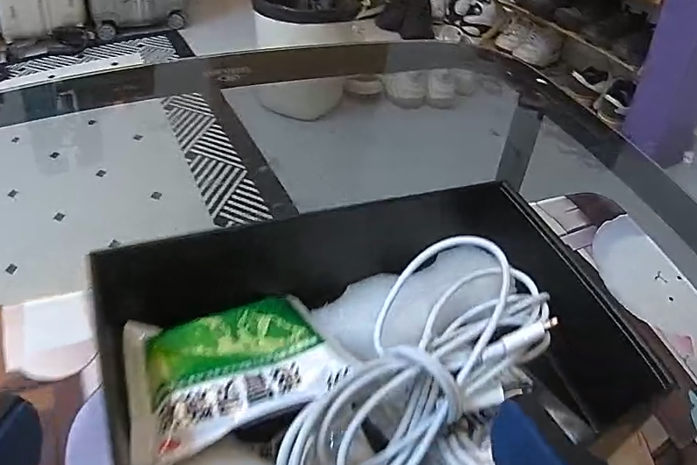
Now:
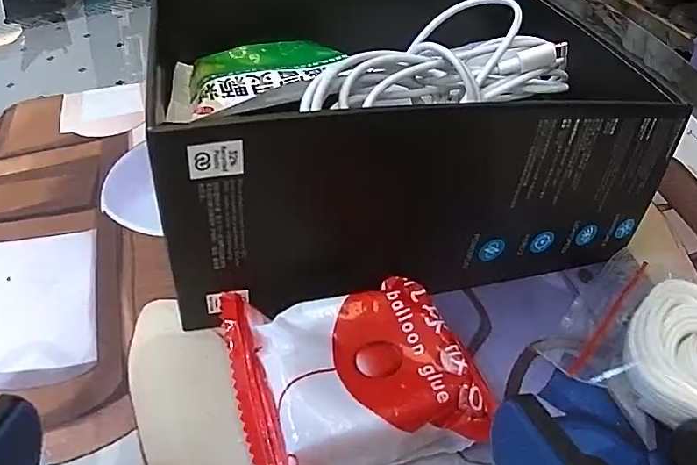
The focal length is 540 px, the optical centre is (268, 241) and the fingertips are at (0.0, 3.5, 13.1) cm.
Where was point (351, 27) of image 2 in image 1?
[317, 253]
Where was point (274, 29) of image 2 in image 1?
[232, 270]
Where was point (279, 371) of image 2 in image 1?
out of view
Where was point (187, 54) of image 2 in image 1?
[137, 307]
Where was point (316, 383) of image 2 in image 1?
out of view
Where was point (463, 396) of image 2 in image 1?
out of view
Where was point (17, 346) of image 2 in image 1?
out of view
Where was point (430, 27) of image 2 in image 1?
[402, 278]
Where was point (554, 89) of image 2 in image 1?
[536, 354]
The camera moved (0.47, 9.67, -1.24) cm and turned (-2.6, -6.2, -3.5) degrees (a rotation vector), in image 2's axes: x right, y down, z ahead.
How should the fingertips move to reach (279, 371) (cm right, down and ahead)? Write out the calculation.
In image 1: out of view, so can't triangulate
Depth by eye ≈ 13.1 cm
Right of the camera = (x − centre x) × depth ÷ focal length = (279 − 268) × 13.1 ÷ 540 = 0.3 cm
Down from the camera = (y − centre y) × depth ÷ focal length = (371 − 241) × 13.1 ÷ 540 = 3.2 cm
Offset = (right, down, depth) − fingertips = (0.3, 3.2, 13.1) − (0.0, 3.5, 13.1) = (0.3, -0.3, 0.0) cm
Is that point where the fingertips would close? yes
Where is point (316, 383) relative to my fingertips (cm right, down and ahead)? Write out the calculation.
In image 1: out of view, so can't triangulate
Depth by eye ≈ 12.8 cm
Right of the camera = (x − centre x) × depth ÷ focal length = (316 − 268) × 12.8 ÷ 540 = 1.1 cm
Down from the camera = (y − centre y) × depth ÷ focal length = (383 − 241) × 12.8 ÷ 540 = 3.4 cm
Offset = (right, down, depth) − fingertips = (1.1, 3.4, 12.8) − (0.0, 3.5, 13.1) = (1.1, -0.1, -0.3) cm
Is that point where the fingertips would close? yes
